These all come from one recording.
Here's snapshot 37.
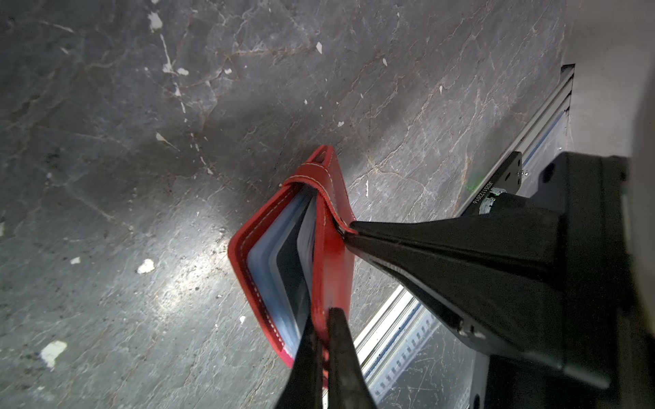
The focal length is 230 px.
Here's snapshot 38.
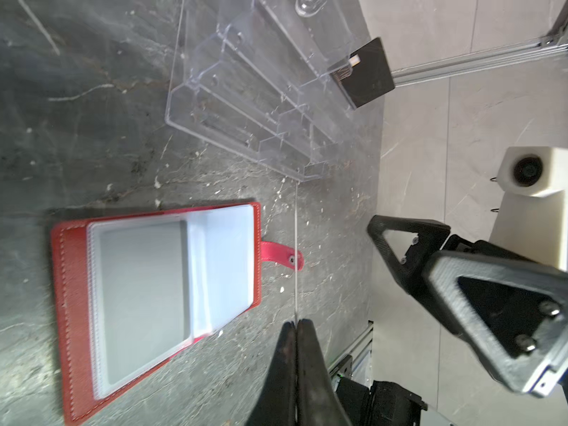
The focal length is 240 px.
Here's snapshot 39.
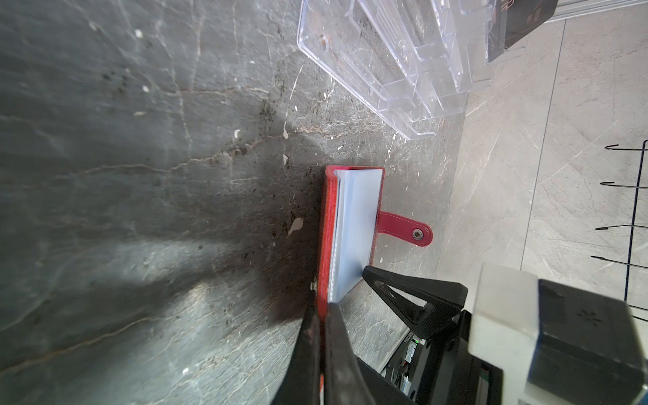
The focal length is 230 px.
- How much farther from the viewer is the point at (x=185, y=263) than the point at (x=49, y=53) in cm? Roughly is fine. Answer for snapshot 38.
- 6 cm
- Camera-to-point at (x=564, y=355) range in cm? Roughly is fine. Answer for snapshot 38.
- 13 cm
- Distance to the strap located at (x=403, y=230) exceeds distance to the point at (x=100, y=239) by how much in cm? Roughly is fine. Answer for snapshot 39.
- 14 cm
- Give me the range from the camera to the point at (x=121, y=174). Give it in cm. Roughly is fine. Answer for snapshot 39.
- 7 cm
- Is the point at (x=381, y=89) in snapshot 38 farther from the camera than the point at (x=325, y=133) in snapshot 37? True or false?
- True
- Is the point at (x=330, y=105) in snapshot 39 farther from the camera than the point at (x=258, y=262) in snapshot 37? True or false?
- True
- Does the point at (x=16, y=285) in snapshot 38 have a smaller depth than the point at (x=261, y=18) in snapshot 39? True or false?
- False
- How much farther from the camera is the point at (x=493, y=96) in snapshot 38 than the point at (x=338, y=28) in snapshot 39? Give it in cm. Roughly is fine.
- 47 cm
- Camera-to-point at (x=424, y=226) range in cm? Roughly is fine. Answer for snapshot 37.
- 10 cm
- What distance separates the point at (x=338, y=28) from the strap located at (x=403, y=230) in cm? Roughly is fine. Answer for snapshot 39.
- 16 cm
